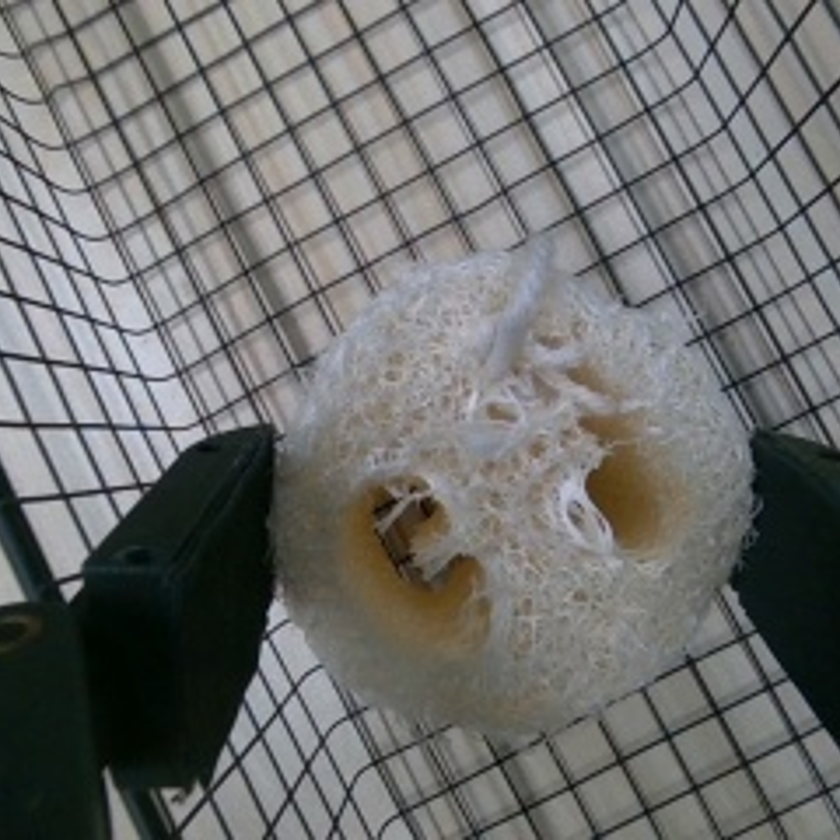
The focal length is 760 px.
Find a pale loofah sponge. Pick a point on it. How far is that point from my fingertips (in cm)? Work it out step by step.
Where the fingertips would meet: at (492, 464), depth ≈ 11.2 cm
Pale loofah sponge: at (512, 498), depth ≈ 7.9 cm
Ahead = object depth − fingertip depth = 7.9 − 11.2 = -3.3 cm
Right of the fingertips ≈ -0.1 cm
Down from the fingertips ≈ 0.2 cm
Total distance = √(ahead² + right² + down²) = √((-3.3)² + (-0.1)² + 0.2²) = 3.3 cm
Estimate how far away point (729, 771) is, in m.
0.18
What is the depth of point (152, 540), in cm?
6.9
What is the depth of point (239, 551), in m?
0.08
